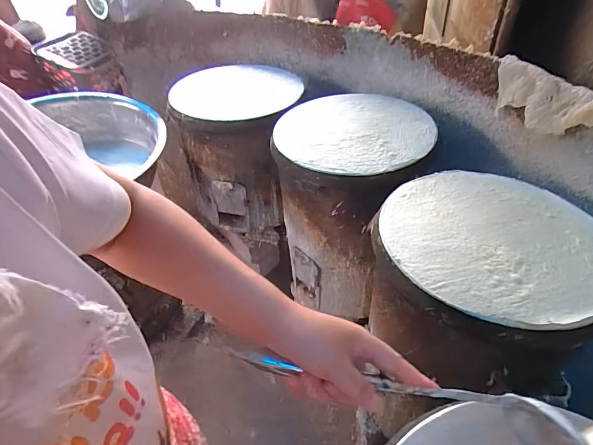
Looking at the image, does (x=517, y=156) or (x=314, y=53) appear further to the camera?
(x=314, y=53)

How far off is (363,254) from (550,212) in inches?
15.51

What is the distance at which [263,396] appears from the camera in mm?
1270

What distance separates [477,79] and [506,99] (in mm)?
118

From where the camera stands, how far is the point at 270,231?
1.249m

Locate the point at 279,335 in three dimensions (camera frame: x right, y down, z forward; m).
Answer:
(-0.015, 0.100, 0.342)

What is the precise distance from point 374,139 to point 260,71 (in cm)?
51.0

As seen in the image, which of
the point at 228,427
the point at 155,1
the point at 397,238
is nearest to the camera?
the point at 397,238

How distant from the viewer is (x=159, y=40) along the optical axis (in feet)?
4.629

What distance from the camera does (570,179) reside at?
2.557ft

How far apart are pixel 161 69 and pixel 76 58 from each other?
1.002 m

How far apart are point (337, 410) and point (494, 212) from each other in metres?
0.869

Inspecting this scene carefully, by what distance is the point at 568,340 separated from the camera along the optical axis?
0.485 meters

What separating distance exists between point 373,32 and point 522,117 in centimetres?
47.6

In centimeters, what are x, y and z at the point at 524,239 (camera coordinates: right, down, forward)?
(36.7, 2.7, 59.8)

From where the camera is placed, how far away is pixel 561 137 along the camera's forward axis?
773 mm

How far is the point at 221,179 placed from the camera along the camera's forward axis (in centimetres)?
110.6

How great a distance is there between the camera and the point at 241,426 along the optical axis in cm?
122.4

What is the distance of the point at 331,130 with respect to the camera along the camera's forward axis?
2.867 feet

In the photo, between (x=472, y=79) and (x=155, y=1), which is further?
(x=155, y=1)

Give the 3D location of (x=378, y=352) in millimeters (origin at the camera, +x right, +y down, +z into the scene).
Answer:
(73, 116, 338)

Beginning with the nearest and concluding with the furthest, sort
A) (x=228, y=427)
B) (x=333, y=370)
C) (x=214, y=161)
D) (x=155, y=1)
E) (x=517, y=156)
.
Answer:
(x=333, y=370) < (x=517, y=156) < (x=214, y=161) < (x=228, y=427) < (x=155, y=1)

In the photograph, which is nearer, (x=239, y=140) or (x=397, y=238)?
(x=397, y=238)
